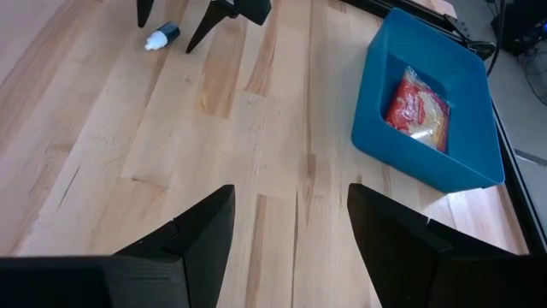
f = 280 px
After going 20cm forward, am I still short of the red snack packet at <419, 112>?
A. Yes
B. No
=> A
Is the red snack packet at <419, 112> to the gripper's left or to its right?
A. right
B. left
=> A
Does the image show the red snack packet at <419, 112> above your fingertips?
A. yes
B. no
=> A
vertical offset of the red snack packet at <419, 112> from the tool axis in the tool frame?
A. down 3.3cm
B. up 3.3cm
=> A
